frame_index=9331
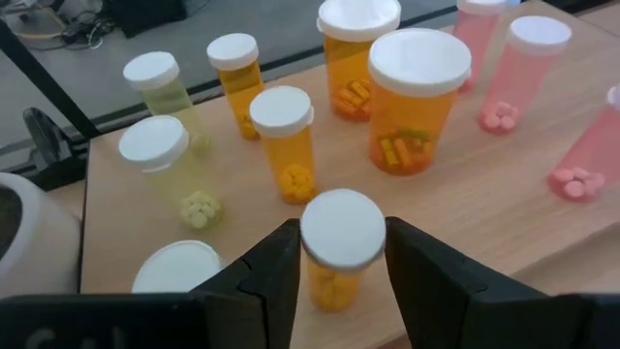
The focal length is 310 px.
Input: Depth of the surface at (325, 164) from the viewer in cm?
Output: The camera is 19.6cm from the surface at (325, 164).
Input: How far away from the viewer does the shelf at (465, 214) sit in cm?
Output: Around 16.7cm.
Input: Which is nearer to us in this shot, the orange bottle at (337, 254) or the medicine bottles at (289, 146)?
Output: The orange bottle, it seems.
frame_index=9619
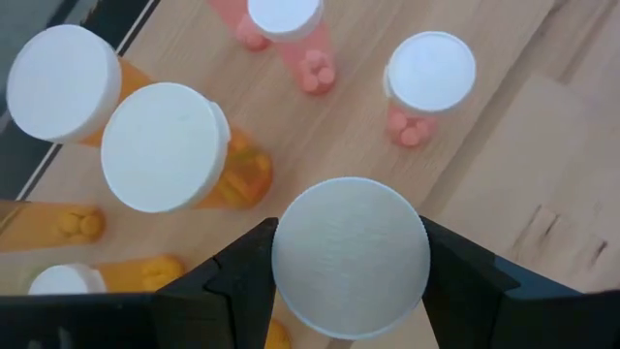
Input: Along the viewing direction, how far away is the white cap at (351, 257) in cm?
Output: Maybe 8.7cm.
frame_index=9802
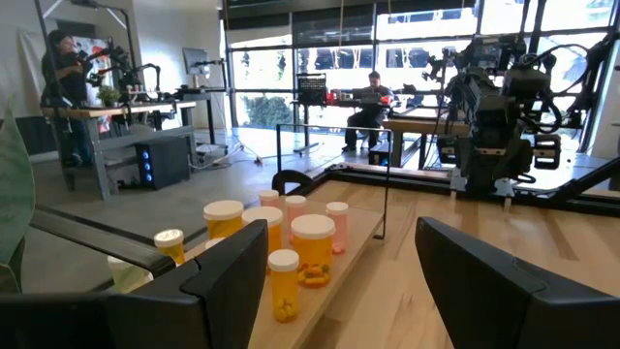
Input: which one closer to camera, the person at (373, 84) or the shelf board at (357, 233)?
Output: The shelf board is closer to the camera.
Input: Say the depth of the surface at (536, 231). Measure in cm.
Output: It's roughly 54.7cm from the lens.
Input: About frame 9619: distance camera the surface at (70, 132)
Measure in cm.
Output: Roughly 11.2cm from the viewpoint.
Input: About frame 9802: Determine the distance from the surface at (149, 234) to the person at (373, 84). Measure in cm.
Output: 275.9cm
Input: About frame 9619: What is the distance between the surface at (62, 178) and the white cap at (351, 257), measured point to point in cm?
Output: Around 19.6cm.
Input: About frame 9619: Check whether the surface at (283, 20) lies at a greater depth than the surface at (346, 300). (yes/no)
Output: yes
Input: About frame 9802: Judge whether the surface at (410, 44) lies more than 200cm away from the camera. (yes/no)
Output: yes
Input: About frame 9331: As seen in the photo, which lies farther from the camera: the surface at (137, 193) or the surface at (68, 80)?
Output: The surface at (68, 80) is deeper.
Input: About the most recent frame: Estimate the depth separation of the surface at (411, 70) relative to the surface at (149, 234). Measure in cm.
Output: About 134.8cm further away.
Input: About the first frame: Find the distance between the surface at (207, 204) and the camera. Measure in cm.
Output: Approximately 17.2cm.
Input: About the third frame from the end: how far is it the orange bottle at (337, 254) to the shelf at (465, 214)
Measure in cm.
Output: 10.8cm
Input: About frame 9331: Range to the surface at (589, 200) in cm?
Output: Looks like 16.6cm.
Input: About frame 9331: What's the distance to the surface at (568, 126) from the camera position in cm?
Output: It's 19.8cm away.
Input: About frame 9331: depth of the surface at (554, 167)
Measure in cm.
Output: I'd say 18.0cm.
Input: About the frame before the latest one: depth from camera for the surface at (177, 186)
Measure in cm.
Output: It's 10.1cm away.
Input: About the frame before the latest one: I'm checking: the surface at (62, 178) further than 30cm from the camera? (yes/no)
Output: no
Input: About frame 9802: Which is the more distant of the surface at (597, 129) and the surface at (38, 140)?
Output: The surface at (38, 140).
